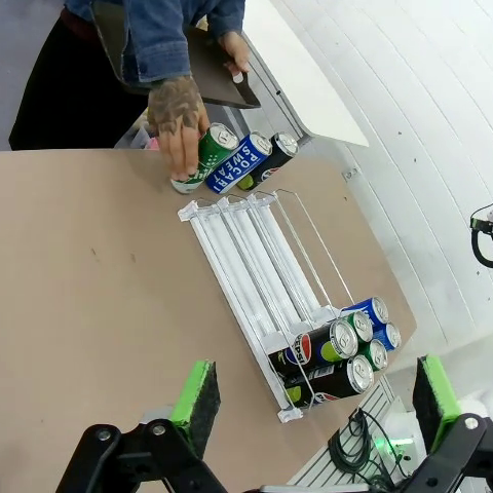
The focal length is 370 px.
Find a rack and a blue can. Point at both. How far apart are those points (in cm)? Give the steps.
Rack: at (274, 302), depth ≈ 64.6 cm
Blue can: at (386, 333), depth ≈ 60.7 cm
Offset in the image plane ≈ 19.9 cm
Depth offset = 64.6 − 60.7 = 3.9 cm
Straight-line distance = √(offset in the image plane² + depth offset²) = √(19.9² + 3.9²) = 20.3 cm
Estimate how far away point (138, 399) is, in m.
0.414
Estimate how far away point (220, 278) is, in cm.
58.5
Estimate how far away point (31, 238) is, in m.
0.402
